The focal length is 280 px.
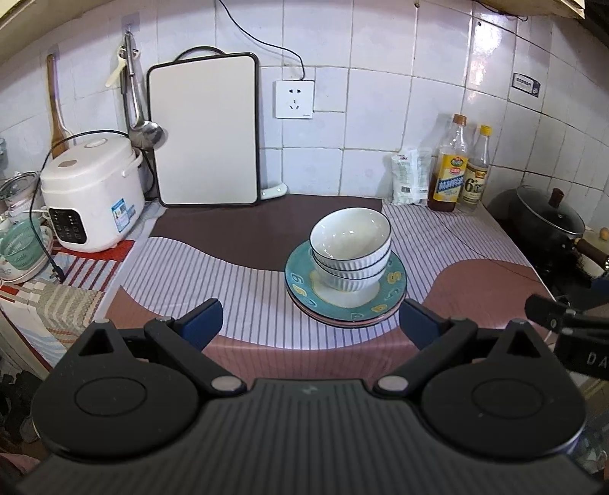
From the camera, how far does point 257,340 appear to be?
15.33 inches

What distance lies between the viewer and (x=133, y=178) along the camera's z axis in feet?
1.836

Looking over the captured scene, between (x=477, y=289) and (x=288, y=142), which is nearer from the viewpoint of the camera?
(x=477, y=289)

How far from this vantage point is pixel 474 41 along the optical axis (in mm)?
472

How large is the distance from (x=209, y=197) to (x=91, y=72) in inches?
19.42

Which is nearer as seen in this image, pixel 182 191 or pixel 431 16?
pixel 431 16

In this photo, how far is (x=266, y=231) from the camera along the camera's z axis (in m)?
0.599

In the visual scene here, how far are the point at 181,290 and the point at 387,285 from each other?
350mm

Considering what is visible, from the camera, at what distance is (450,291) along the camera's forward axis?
463mm

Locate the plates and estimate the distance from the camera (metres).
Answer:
[345, 301], 0.425 metres

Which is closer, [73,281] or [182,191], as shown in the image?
[73,281]

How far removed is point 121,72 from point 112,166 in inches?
9.74

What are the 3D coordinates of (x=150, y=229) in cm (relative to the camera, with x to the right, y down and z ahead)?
(-36.2, -1.4, 59.0)

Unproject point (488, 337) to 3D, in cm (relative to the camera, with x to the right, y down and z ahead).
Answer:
(6.3, 3.5, 7.9)

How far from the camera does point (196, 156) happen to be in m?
0.615

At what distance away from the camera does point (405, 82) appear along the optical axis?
55.9 cm

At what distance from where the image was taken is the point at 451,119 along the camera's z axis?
60.4cm

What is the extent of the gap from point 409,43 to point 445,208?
425 millimetres
